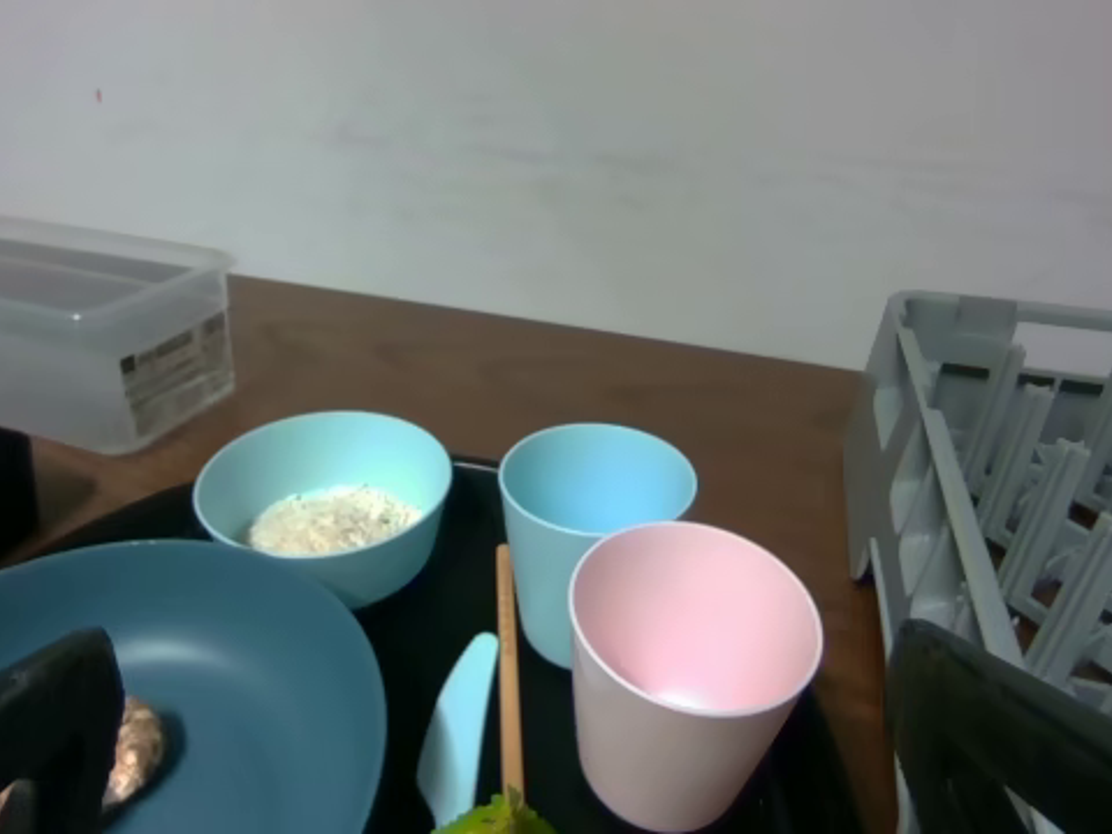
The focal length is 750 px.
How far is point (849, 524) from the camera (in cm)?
40.3
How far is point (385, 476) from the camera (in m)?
0.401
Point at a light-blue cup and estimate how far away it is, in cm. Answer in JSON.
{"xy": [594, 478], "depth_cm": 32.6}
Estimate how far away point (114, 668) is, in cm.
9.4
